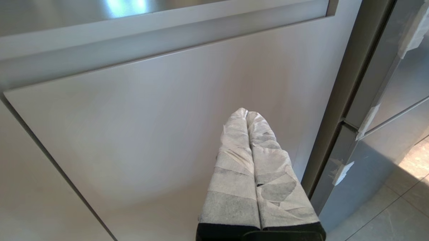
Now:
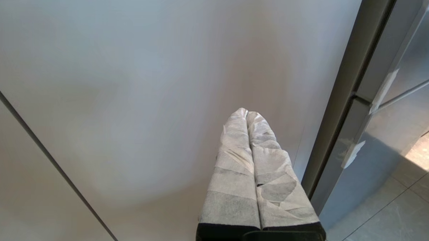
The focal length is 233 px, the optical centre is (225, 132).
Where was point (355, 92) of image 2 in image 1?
[343, 118]
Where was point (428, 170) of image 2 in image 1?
[420, 178]
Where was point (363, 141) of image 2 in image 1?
[352, 162]
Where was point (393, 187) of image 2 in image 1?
[386, 195]
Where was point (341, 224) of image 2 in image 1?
[336, 231]
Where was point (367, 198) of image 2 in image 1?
[361, 206]
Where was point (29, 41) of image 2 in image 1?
[73, 114]
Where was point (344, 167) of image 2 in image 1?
[335, 184]
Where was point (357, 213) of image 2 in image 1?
[351, 221]
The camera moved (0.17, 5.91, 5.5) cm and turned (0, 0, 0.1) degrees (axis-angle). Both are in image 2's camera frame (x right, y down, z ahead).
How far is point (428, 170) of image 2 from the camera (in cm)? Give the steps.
In image 1: (420, 178)
Lens distortion: small
Corrected for the turn = (420, 178) rotated by (0, 0, -0.1) degrees = (420, 178)
Parallax in x = 420 − 428 = -8 px, too small to triangulate
Depth by eye ≈ 131.7 cm
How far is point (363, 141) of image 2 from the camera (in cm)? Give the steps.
In image 1: (352, 162)
Lens distortion: small
Corrected for the turn = (352, 162) rotated by (0, 0, -0.1) degrees = (352, 162)
Parallax in y = 162 − 141 = 21 px
Pixels from centre = 162 − 132 = 30 px
Depth = (focal length × move down − pixels from centre × move ahead) ÷ parallax = (233 × 5.91 − 30 × 5.5) ÷ 21 = (1377.03 − 165) ÷ 21 = 1212.03 ÷ 21 = 57.7 cm
